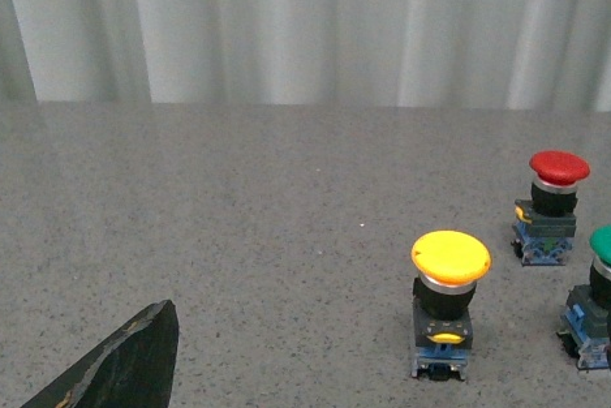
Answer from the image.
Q1. If a scanner read the photo column by column starting from the left, which would it reach first: the red button @ (560, 168) or the yellow button @ (450, 257)?
A: the red button B: the yellow button
A1. B

Q2. Which gripper side, right or left, should face away from the yellow button @ (450, 257) for a sideways push, as the camera sees it?
A: left B: right
A2. A

Q3. Plotting raw top-origin pixel (x, y) centers on a standard y-up chart, which point sits nearer the chart's bottom, the red button @ (560, 168) or the yellow button @ (450, 257)?
A: the yellow button B: the red button
A3. B

